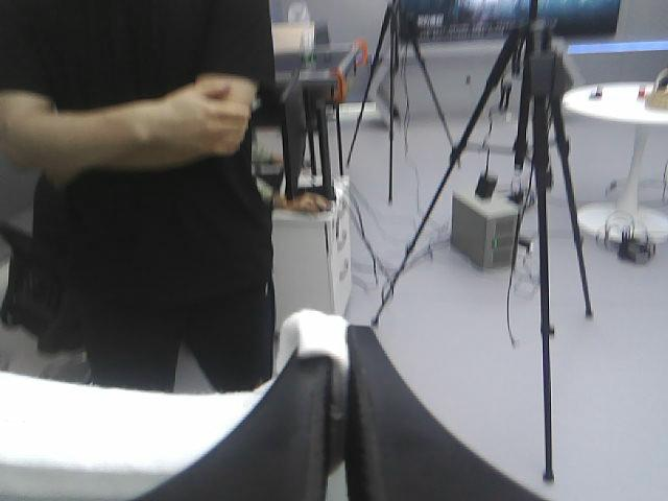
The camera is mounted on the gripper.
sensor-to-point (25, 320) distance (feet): 6
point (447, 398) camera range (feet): 6
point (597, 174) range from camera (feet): 11
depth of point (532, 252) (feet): 8
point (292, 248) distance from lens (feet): 6
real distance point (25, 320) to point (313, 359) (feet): 6
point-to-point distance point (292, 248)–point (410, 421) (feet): 6
